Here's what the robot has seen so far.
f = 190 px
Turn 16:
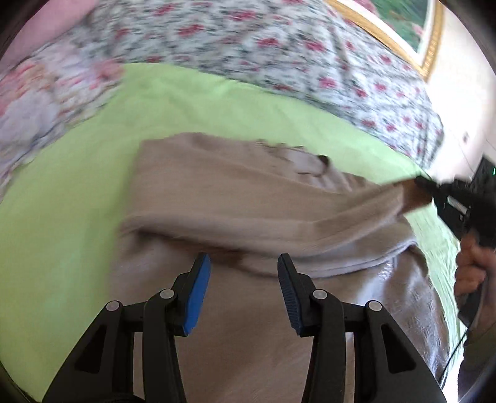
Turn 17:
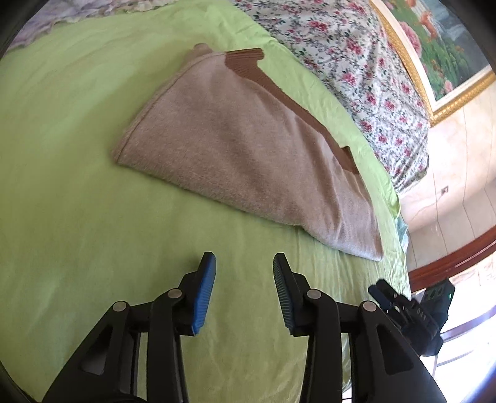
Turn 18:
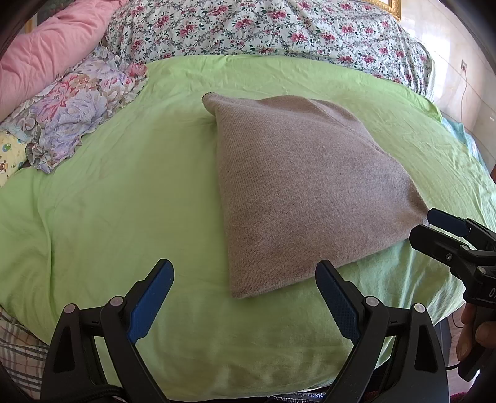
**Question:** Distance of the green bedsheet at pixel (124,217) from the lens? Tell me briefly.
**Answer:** Estimated at 19.0cm.

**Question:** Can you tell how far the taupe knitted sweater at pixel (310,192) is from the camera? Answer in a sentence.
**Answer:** It's 16.5cm away.

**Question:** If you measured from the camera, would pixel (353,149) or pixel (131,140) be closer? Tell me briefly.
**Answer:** Looks like pixel (353,149).

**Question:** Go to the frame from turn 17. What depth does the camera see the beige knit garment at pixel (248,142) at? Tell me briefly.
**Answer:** Depth: 20.4cm.

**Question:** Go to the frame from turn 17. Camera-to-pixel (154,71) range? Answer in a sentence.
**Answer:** It's roughly 16.5cm from the lens.

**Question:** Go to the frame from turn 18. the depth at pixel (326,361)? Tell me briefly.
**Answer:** Looks like 10.8cm.

